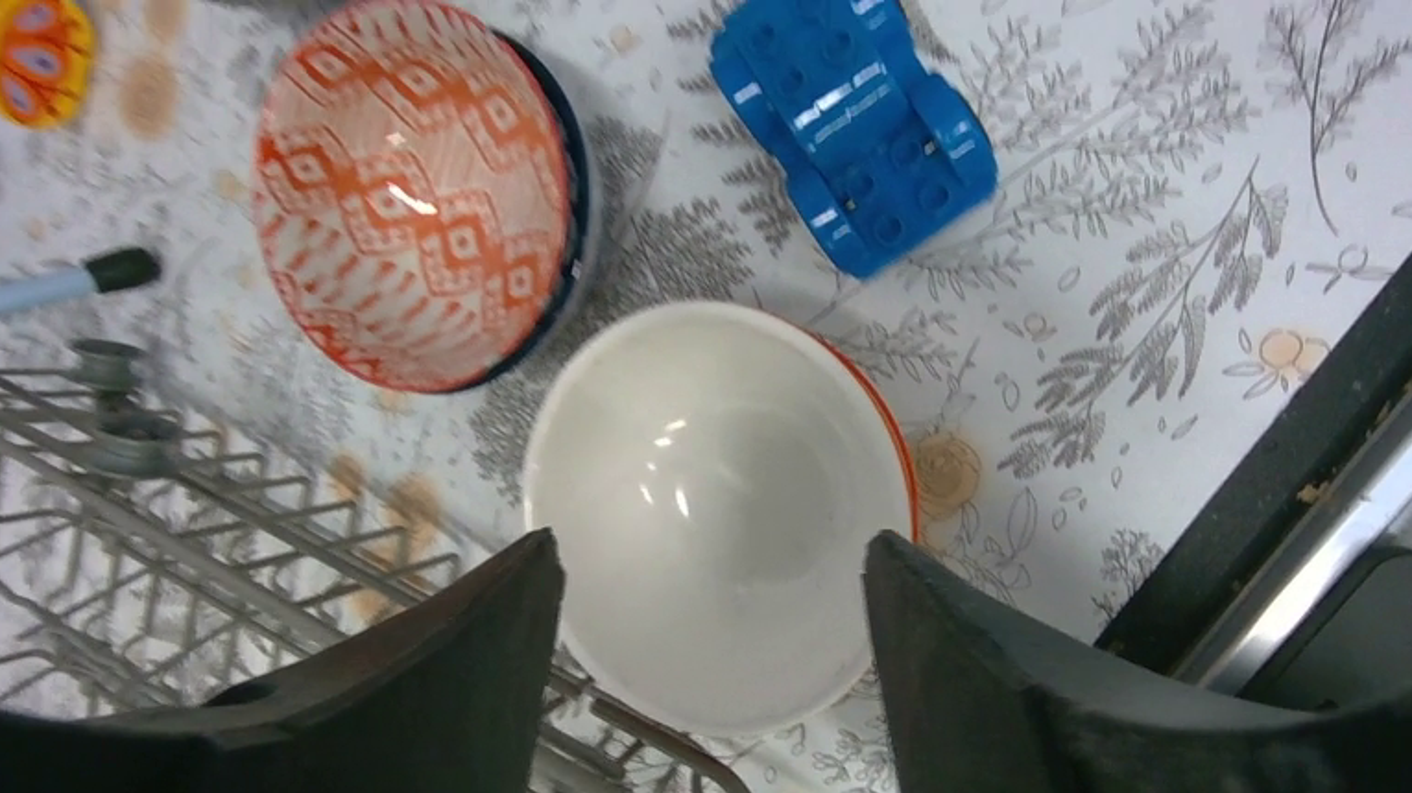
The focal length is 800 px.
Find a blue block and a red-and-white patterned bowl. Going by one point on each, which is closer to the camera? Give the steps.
Blue block: at (861, 120), depth ~ 23.3 cm
Red-and-white patterned bowl: at (410, 207), depth ~ 29.2 cm
Depths: 23.3 < 29.2
Closer: blue block
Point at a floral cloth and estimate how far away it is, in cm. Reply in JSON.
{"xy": [1243, 142], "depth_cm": 22.7}
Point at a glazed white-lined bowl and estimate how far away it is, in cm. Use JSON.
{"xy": [715, 471], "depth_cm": 27.2}
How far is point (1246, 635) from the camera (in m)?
0.239
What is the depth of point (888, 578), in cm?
13.0
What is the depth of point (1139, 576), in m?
0.248
